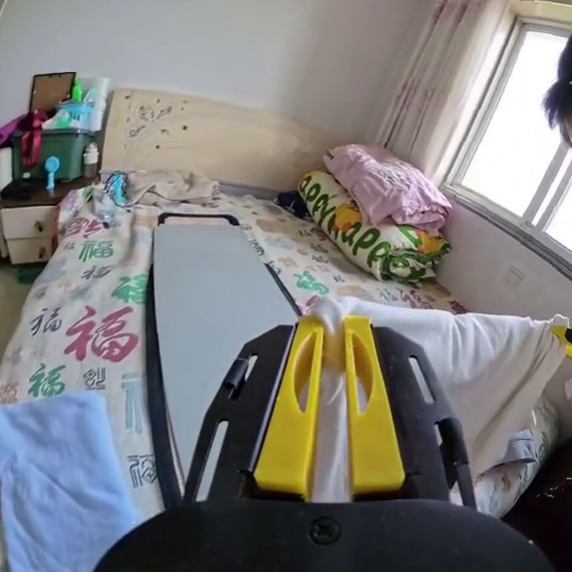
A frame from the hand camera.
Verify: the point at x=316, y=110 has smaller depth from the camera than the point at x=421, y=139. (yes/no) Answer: no
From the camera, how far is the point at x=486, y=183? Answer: roughly 1.89 metres
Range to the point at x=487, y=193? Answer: roughly 1.88 metres
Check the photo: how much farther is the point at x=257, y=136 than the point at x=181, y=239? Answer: roughly 0.93 metres
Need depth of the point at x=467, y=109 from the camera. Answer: roughly 1.74 metres
